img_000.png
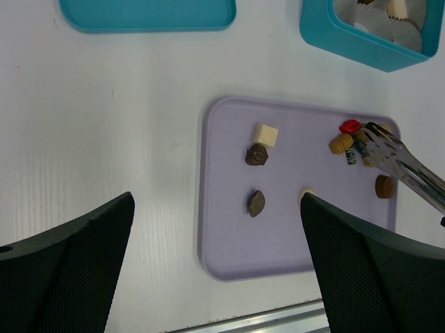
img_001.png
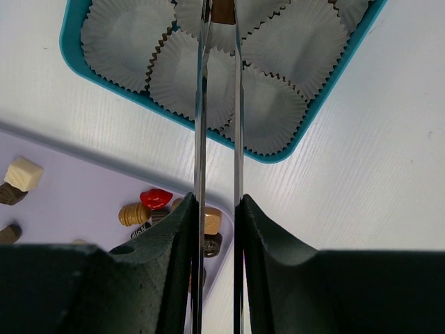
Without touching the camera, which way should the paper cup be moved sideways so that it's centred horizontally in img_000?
Left.
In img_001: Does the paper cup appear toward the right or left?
Left.
